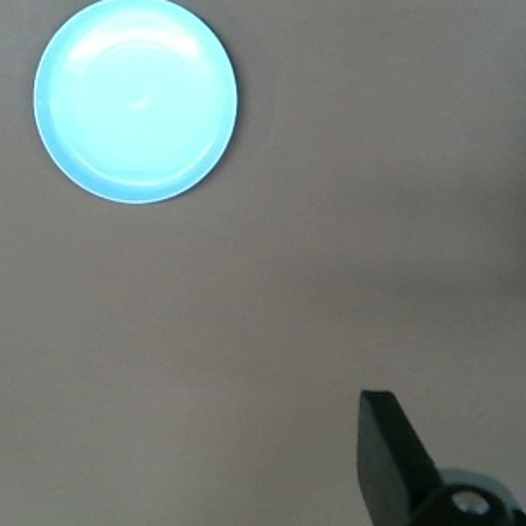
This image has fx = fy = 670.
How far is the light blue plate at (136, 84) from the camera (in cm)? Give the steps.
Real size ≈ 18.5 cm
Edge pixels: (35, 99), (237, 99)
Size in pixels = 237 - 35 = 202 px
Distance = focal length × real size / size in pixels = 670 × 18.5 / 202 = 61.4 cm
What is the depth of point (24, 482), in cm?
67.4
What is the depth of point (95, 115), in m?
0.613
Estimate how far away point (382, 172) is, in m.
0.598
